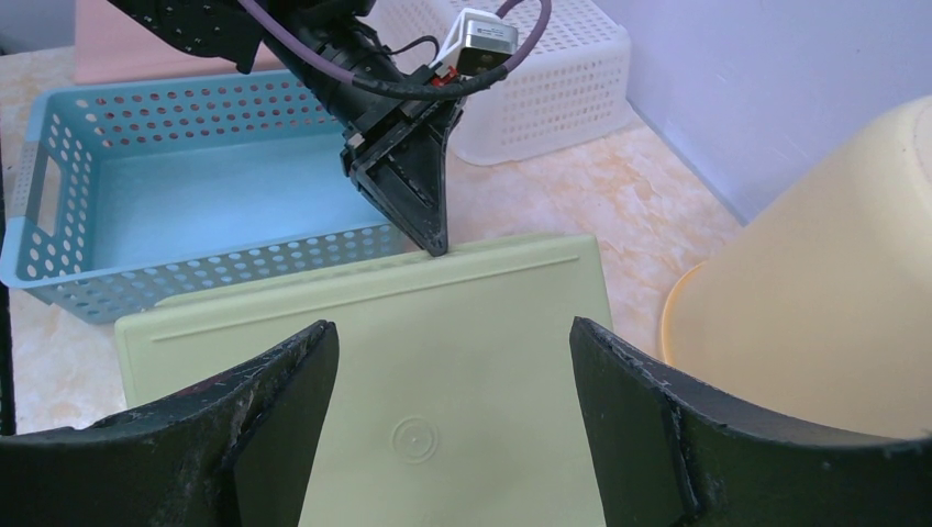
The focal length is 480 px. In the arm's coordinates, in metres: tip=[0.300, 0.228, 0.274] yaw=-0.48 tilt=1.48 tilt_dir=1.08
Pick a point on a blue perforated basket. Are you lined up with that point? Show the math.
Blue perforated basket: pixel (192, 186)
Going straight down, the gripper lands at: (407, 486)
Offset right in the image ≈ -0.240 m
Offset up in the image ≈ 0.274 m
Image right, in the arm's axes = (cos(yaw), sin(yaw)) = (cos(-0.48), sin(-0.48)) = (0.887, -0.462)
Image up, in the arm's axes = (-sin(yaw), cos(yaw)) = (0.462, 0.887)
Move = offset right * image right + offset up * image up = -0.240 * (0.887, -0.462) + 0.274 * (0.462, 0.887) = (-0.086, 0.354) m
New position = tip + move = (0.300, 0.228) + (-0.086, 0.354) = (0.214, 0.582) m
Length of the move = sqrt((-0.086)^2 + 0.354^2) = 0.364 m
Lined up (within 0.02 m)? 0.364 >= 0.02, so no
